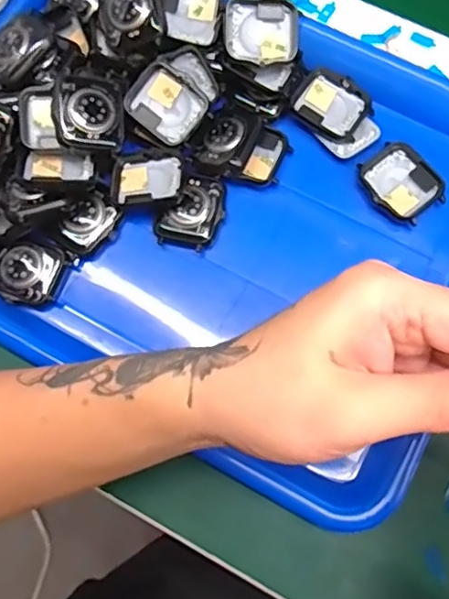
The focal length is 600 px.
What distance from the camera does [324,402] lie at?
8.01 inches

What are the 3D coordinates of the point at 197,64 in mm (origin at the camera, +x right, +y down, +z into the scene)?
(-14, -140, 354)

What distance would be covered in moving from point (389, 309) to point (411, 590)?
0.600ft

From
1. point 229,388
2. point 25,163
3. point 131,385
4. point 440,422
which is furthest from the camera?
point 25,163

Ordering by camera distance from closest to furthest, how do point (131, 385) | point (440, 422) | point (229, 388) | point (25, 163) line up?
point (440, 422)
point (229, 388)
point (131, 385)
point (25, 163)

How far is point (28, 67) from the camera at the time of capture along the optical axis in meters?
0.35

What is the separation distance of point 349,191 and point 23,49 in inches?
8.10

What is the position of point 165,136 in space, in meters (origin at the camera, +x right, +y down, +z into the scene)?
(-0.033, -0.097, 0.356)

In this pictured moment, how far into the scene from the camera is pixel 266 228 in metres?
0.35

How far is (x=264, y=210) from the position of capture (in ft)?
1.17

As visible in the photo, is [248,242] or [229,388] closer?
[229,388]

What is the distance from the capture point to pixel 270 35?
35.1 centimetres

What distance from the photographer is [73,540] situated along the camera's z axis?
1.08m

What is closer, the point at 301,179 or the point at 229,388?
the point at 229,388

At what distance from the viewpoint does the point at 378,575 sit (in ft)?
1.02

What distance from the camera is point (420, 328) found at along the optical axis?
0.655 ft

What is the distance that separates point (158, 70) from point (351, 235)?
14.9 centimetres

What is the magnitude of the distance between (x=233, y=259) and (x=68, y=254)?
0.10 meters

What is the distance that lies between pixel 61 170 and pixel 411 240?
0.21m

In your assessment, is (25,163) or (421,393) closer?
(421,393)

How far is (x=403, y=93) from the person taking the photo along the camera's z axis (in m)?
0.35

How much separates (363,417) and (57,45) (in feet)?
0.92

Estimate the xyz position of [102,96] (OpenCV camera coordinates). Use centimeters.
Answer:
(-6.7, -11.4, 34.0)
